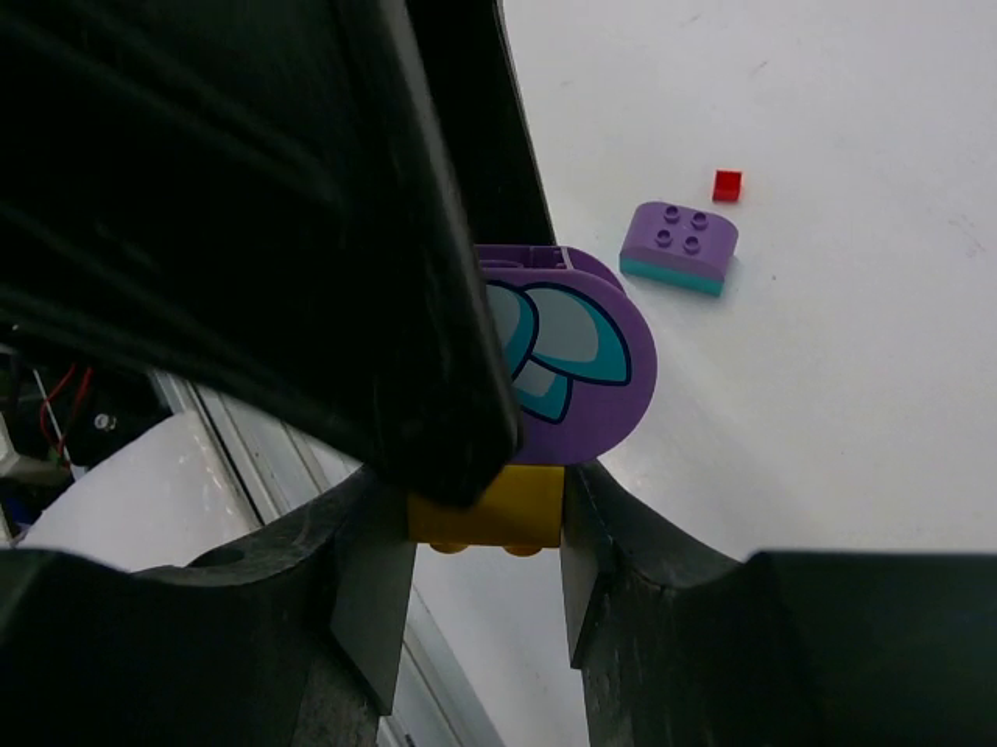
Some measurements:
1. Moving the purple-and-teal brick at x=681, y=251 away from the photo's centre by pulling: which side is the puller on, left or right?
Options: right | left
right
2. Viewed upside down, would the purple brick at x=584, y=375 look higher in the photo than the purple-and-teal brick at x=681, y=251?
Options: no | yes
yes
